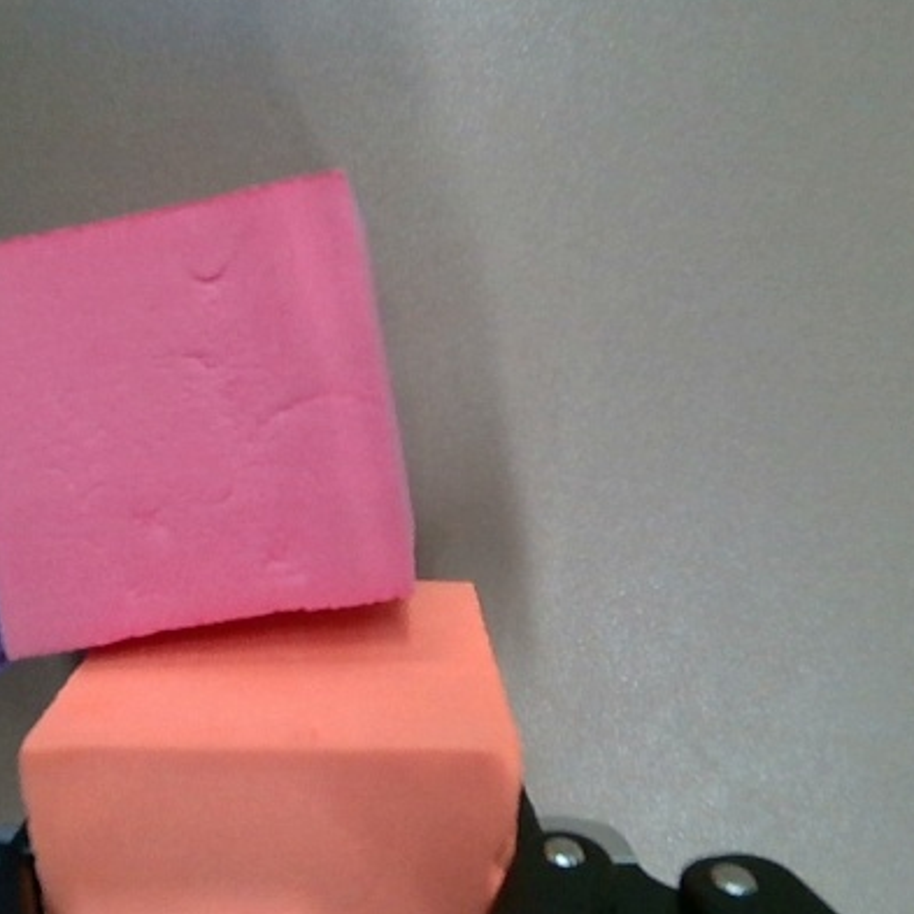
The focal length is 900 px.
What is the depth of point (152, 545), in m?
0.128
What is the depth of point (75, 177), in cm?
18.5
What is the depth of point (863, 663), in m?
0.180
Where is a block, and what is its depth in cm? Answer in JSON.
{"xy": [273, 803], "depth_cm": 10.9}
